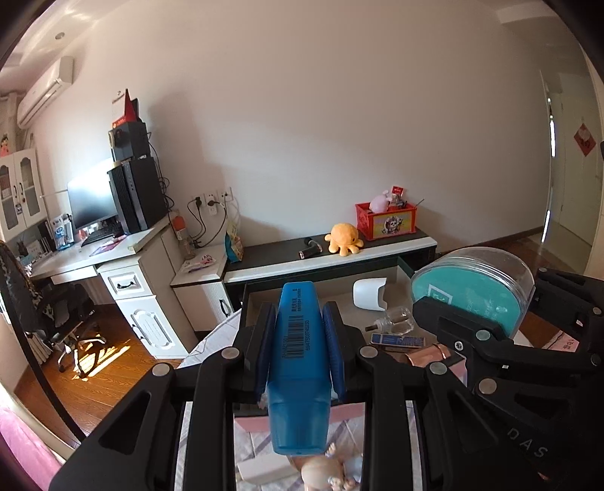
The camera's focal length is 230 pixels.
how much further is the point at (312, 169) than the point at (306, 403) from the cam
In inches, please. about 48.8 inches
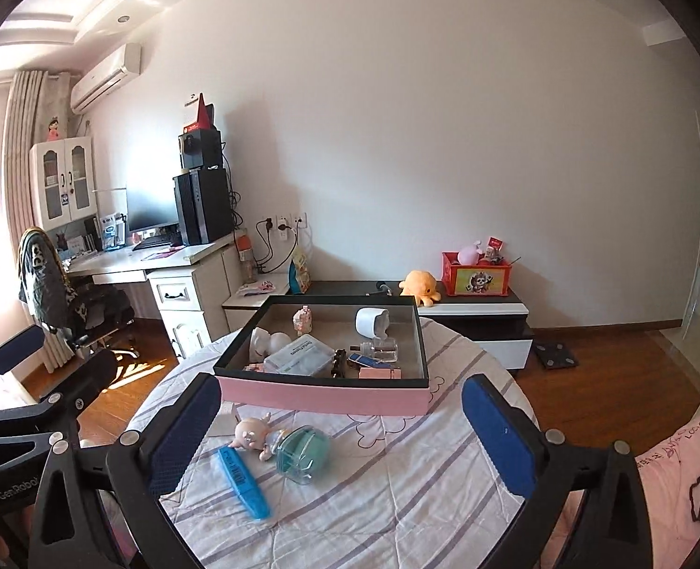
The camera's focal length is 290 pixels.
how much further is the point at (552, 285) than the point at (292, 347) from the cam
In inches, please. about 43.0 inches
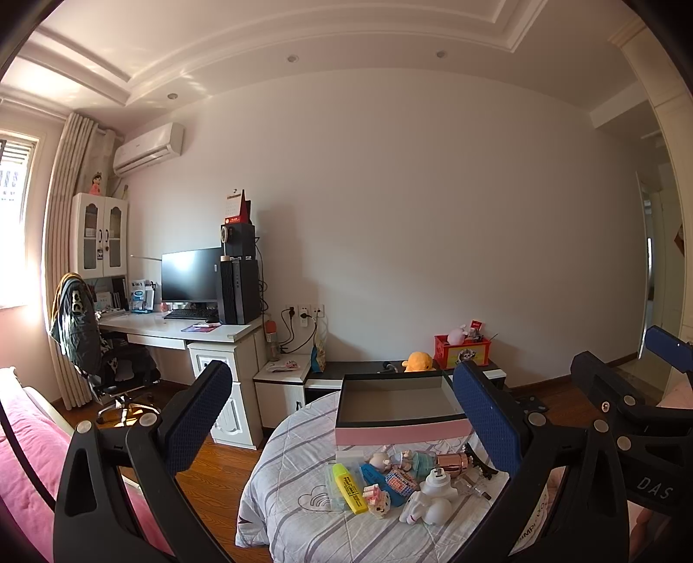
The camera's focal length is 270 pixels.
how much further is the point at (249, 197) than the point at (141, 440) from the cam
In inches, please. about 66.7 inches
